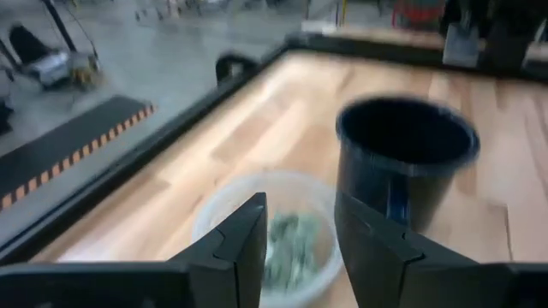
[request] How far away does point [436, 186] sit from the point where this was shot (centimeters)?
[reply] Roughly 19.0 centimeters from the viewpoint.
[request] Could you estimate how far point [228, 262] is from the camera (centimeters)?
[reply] 5.8 centimeters, roughly.
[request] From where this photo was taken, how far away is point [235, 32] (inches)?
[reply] Around 140.5 inches.
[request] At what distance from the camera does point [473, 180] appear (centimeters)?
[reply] Depth: 29.2 centimeters.
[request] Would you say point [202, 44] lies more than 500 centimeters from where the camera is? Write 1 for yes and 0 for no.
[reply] 0
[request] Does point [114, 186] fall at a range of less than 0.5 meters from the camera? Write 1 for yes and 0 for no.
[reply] 1
